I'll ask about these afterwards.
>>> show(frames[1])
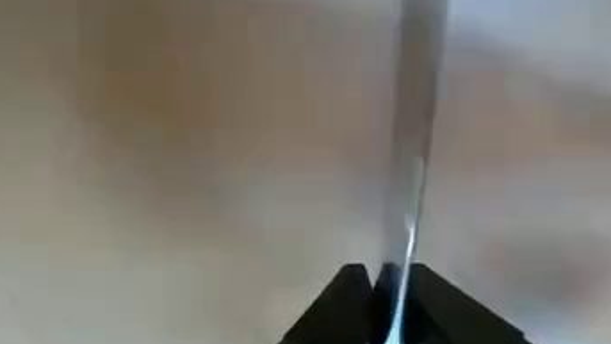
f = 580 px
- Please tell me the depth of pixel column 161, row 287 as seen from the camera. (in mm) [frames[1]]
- 96 millimetres
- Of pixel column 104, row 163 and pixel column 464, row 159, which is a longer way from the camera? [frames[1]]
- pixel column 464, row 159
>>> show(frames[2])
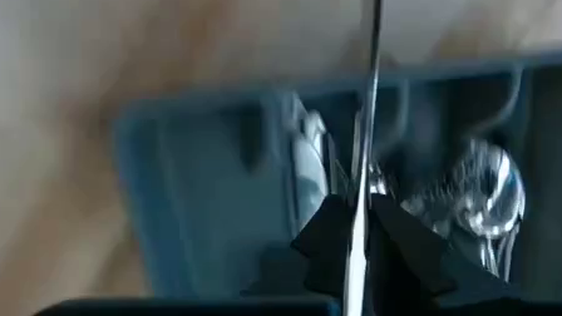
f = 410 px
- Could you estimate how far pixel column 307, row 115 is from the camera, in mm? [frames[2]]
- 209 millimetres
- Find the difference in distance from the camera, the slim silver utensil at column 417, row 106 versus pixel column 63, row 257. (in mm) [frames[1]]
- 24 millimetres
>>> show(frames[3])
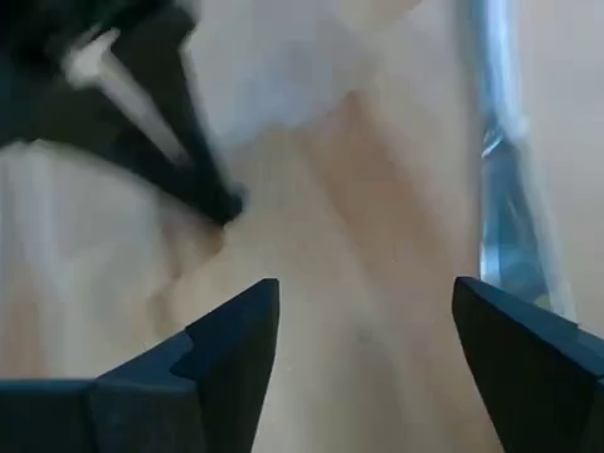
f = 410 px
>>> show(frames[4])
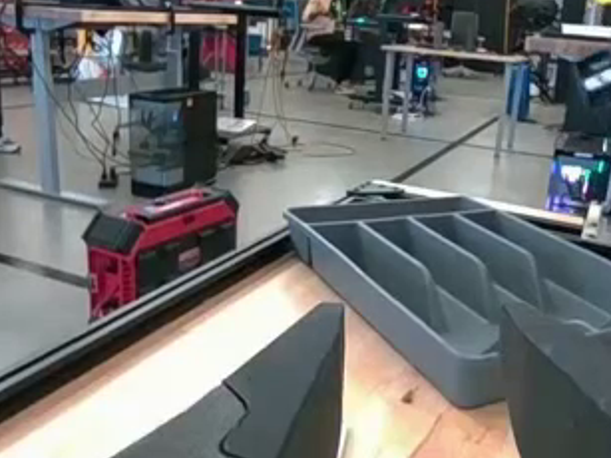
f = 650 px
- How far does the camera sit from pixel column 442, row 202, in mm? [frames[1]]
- 124 millimetres
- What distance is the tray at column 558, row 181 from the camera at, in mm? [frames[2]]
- 232 millimetres
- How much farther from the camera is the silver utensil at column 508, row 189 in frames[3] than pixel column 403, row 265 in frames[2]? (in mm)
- 62 millimetres
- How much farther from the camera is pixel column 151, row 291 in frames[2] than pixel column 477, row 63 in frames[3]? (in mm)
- 87 millimetres
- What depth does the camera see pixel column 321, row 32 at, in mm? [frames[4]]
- 4762 millimetres
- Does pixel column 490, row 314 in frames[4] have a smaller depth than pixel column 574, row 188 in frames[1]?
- no
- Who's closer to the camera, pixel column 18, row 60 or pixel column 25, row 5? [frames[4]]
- pixel column 25, row 5
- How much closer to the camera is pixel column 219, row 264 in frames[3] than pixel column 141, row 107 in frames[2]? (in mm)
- 30 millimetres
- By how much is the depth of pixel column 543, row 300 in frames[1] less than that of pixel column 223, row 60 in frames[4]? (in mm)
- 4272 millimetres
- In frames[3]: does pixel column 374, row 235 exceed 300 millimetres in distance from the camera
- no
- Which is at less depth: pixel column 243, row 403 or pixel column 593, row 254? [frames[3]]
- pixel column 243, row 403
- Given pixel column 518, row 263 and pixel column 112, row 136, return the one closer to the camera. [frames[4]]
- pixel column 518, row 263
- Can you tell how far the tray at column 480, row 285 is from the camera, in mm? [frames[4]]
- 565 millimetres
